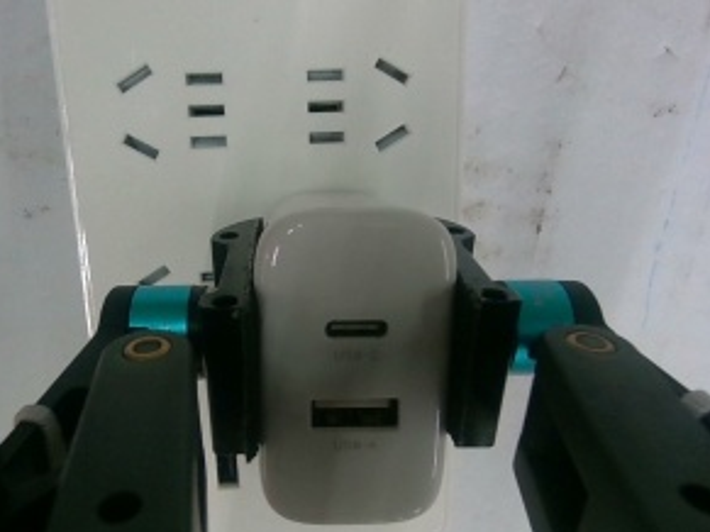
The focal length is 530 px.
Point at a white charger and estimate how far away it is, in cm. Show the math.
Position in the image: (355, 274)
Endpoints: (262, 359), (447, 359)
Apparent span = 447 - 262 = 185 px
Real span ≈ 3.2 cm
Distance from the camera = focal length * real span / apparent span = 530 * 3.2 / 185 = 9.2 cm
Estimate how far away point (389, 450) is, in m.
0.096
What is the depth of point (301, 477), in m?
0.097
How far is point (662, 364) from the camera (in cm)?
16.3
